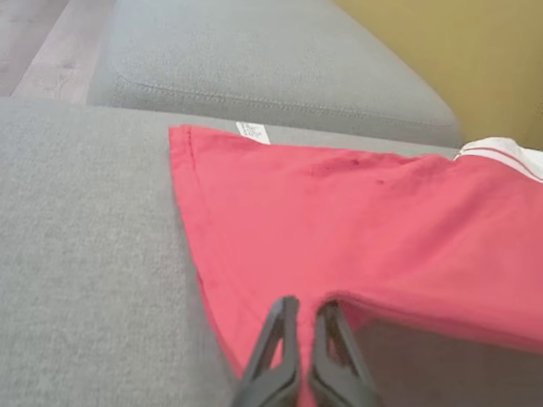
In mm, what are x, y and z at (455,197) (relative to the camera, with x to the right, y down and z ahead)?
(140, -5, 338)

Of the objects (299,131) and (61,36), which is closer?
(299,131)

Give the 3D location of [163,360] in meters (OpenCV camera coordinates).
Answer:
(-0.050, 0.073, 0.205)

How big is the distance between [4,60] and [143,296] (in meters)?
1.493

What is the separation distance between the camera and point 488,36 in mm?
767

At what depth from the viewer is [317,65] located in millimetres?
714

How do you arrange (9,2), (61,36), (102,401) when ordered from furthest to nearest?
(9,2), (61,36), (102,401)

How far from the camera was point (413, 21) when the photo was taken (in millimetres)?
1005

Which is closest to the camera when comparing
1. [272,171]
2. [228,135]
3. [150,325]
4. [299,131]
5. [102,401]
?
[102,401]

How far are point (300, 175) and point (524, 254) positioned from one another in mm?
165

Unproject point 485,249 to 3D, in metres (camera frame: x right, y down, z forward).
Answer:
(0.141, 0.029, 0.287)

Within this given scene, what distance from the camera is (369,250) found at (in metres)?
0.261

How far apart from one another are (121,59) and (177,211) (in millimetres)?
424

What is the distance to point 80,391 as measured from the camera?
0.612 ft

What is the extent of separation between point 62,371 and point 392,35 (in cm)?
107.2

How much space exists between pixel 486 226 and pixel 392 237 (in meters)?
0.088

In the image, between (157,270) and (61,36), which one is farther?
(61,36)

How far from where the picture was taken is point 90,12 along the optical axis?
6.701 ft

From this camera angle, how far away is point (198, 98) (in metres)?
0.611

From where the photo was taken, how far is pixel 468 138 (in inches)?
30.86

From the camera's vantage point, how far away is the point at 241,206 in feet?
0.964

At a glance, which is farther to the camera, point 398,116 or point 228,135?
point 398,116

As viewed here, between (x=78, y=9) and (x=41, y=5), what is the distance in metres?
0.140
